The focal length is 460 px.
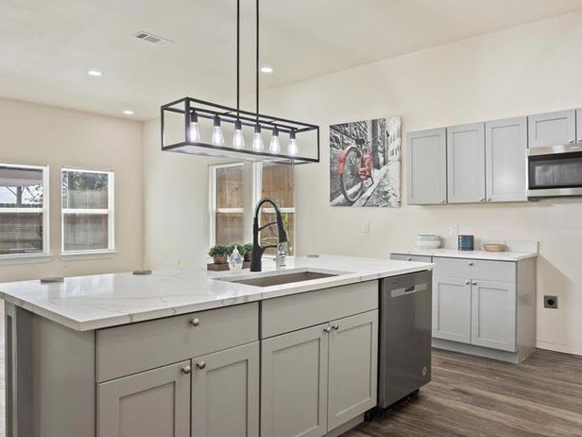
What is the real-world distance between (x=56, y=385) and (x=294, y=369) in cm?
99

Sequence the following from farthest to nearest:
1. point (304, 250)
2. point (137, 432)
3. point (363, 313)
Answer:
point (304, 250), point (363, 313), point (137, 432)

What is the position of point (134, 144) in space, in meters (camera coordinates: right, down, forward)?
(-2.86, -1.37, 8.88)

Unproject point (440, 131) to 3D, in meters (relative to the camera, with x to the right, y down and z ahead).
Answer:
(1.52, -0.87, 4.54)

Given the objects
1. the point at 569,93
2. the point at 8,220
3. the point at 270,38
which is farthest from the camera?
the point at 8,220

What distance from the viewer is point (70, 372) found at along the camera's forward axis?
170 cm

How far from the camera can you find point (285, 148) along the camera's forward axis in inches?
250

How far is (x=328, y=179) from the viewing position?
18.9 ft

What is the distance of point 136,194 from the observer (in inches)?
351

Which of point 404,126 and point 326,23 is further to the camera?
point 404,126

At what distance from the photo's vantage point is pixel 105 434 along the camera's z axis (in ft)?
5.25

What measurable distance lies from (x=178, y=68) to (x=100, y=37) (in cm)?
106

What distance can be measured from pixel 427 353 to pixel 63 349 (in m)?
2.31

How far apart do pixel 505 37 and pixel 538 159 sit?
1.28 meters

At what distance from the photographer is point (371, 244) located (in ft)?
17.5

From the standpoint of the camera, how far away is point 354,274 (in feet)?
8.60

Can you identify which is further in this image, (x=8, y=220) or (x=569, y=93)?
(x=8, y=220)

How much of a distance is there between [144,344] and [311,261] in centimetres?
173

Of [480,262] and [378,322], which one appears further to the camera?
[480,262]

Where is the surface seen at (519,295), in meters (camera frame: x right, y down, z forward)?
(1.91, 0.64, 3.69)

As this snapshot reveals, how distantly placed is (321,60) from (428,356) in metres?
3.54

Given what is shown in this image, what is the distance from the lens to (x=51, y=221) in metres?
7.87

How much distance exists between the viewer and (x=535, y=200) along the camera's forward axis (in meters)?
3.98
